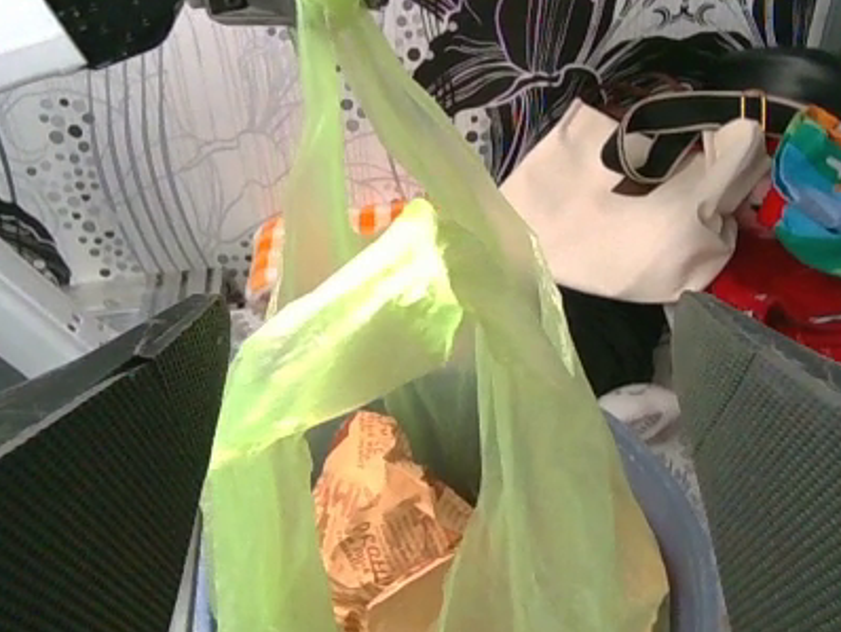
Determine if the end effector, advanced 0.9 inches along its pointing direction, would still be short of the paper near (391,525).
Yes
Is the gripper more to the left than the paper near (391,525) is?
No
